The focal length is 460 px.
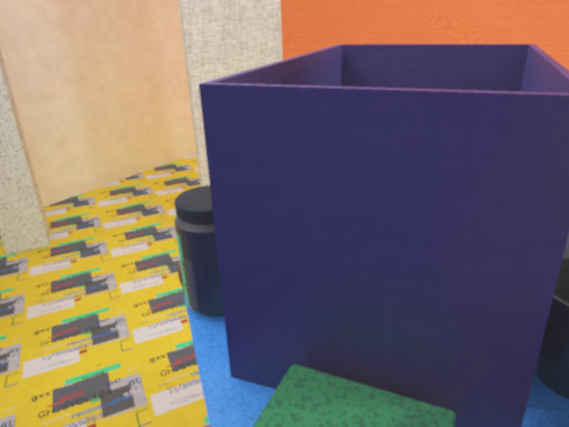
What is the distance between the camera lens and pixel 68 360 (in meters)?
1.43

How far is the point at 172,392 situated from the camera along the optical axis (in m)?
1.29

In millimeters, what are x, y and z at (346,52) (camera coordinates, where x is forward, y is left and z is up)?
(512, -70, 180)

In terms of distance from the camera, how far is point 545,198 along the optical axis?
0.715 feet

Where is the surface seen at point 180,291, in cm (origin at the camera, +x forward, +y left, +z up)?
(176.4, 39.8, -29.9)

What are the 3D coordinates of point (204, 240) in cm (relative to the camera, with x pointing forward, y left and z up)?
(38.5, 6.7, -2.3)

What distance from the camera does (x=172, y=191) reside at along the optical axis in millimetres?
2749

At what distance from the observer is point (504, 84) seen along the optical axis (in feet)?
1.52

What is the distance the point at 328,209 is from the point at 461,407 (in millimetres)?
152

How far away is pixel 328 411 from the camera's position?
26.9 centimetres

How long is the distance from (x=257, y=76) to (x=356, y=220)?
131 mm

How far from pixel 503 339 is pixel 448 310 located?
33 millimetres

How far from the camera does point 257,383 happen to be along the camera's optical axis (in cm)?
34.5

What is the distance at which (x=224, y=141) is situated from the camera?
0.27 metres

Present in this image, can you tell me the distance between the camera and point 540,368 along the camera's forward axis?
0.33 metres
